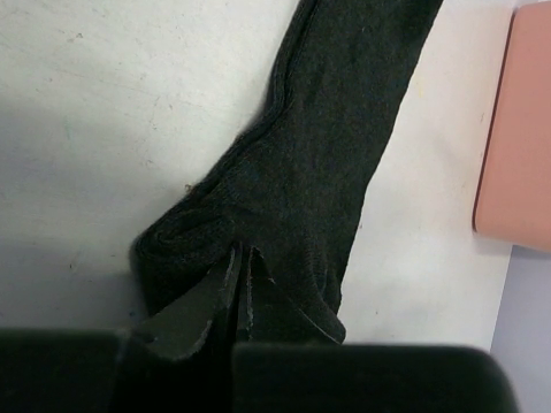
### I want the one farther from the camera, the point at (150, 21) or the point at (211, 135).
the point at (211, 135)

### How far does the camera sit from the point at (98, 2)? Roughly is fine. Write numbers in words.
ten centimetres

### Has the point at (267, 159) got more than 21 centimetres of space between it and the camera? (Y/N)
N

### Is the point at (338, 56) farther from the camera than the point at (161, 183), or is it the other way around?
the point at (338, 56)

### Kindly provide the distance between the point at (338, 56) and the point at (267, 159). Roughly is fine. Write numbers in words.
six centimetres

